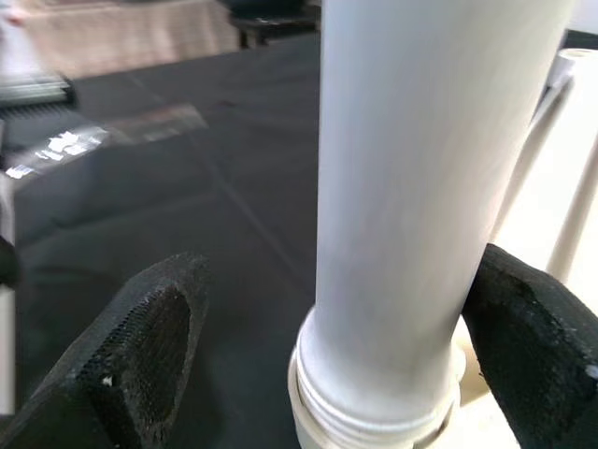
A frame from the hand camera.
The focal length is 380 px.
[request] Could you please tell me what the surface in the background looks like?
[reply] It is a dark, nearly black surface with faint creases or lines running across it.
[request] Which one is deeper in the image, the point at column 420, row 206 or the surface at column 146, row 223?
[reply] the surface at column 146, row 223
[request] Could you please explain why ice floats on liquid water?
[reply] Ice floats because water expands as it freezes, making ice less dense than liquid water.
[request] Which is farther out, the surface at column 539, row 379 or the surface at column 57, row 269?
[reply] the surface at column 57, row 269
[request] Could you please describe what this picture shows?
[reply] A smooth white cylinder stands in a pale round holder between two dark, textured gripper fingers, with a blurry dark surface behind it.
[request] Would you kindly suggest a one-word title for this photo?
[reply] Cylinder
